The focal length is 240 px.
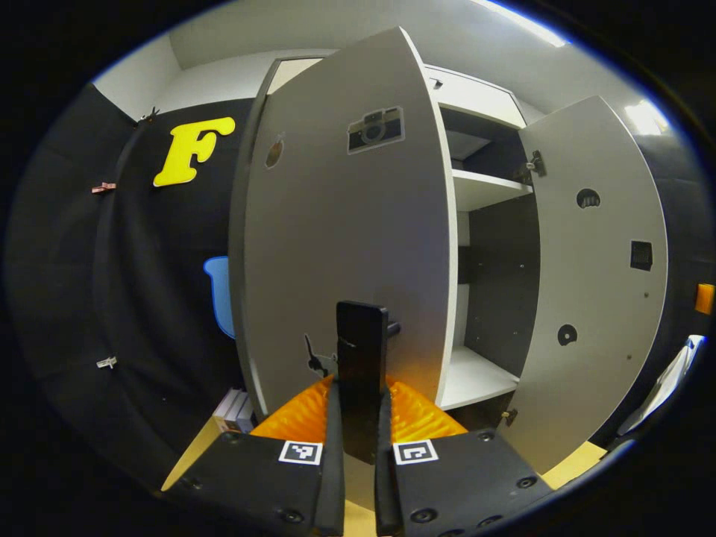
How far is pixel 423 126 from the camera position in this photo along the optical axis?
12.8cm

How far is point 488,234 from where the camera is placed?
1.765ft

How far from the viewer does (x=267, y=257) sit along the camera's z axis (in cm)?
24.3

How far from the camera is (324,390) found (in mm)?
115

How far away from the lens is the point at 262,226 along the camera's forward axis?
24.7 cm

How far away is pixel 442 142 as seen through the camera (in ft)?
0.40

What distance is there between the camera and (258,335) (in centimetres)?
26.8

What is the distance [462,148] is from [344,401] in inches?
25.94

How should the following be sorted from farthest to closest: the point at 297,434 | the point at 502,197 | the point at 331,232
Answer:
the point at 502,197
the point at 331,232
the point at 297,434

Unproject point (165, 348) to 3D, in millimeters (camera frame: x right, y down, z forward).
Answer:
(-666, 309, 580)

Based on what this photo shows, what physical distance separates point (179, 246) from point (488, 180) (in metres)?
0.83

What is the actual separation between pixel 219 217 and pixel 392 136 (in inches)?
25.77

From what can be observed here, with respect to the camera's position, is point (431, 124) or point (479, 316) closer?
point (431, 124)

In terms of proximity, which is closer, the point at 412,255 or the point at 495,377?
the point at 412,255

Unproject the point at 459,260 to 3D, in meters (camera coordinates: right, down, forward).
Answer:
(0.290, -0.026, 0.636)

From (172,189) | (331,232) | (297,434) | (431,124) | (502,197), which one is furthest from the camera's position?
(172,189)

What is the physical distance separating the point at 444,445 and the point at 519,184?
19.06 inches

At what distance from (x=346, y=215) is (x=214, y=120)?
88.4 cm

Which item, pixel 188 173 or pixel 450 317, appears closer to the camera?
pixel 450 317

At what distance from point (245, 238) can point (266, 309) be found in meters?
0.10

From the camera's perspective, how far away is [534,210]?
35.4 cm

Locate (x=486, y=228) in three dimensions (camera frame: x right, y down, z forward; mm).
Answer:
(331, -118, 544)

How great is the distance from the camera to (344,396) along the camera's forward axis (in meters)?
0.12
